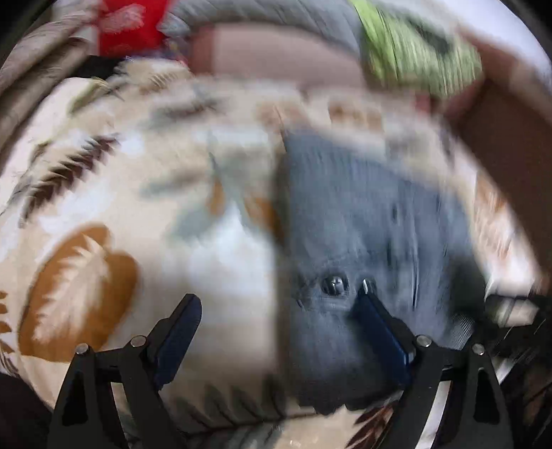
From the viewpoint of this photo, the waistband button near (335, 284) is 11 centimetres away.
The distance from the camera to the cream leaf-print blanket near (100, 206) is 17 centimetres.
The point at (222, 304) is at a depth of 13 centimetres.
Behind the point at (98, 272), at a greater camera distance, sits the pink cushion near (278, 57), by 34 centimetres.
